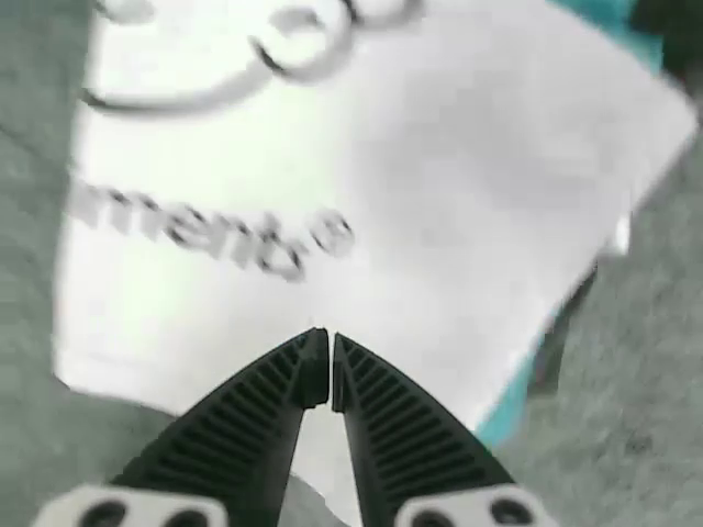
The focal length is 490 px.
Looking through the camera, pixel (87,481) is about 0.245 m away.
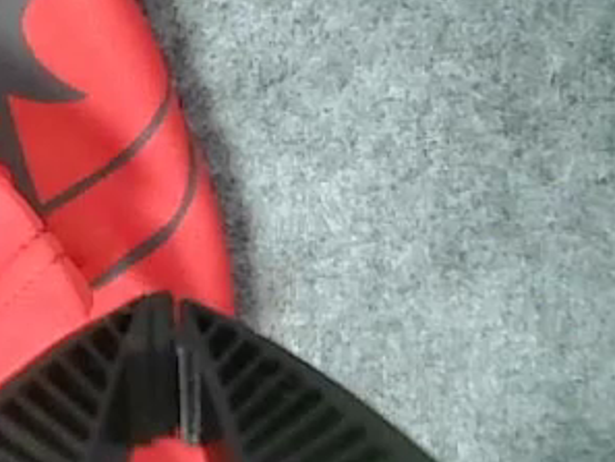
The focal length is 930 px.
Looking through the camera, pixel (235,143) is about 0.229 m away.
